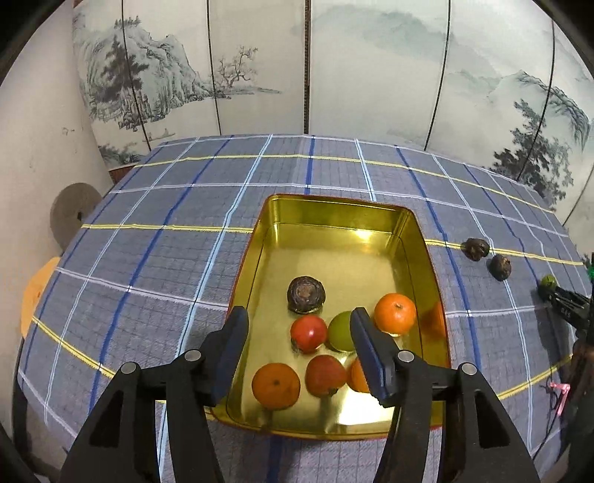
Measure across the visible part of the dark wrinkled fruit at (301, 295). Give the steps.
Actual span ≈ 3.5 cm
Opposite edges: (287, 295), (325, 295)
Apparent span = 325 − 287 = 38 px
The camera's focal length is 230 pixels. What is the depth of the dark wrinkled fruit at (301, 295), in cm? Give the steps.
Distance from the camera = focal length × actual span ÷ apparent span = 230 × 3.5 ÷ 38 = 21.2 cm
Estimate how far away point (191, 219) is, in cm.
30.6
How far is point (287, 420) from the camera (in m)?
0.150
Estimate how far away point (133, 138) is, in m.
0.992
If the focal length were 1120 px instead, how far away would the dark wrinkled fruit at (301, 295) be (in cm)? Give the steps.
Distance from the camera = focal length × actual span ÷ apparent span = 1120 × 3.5 ÷ 38 = 103.2 cm
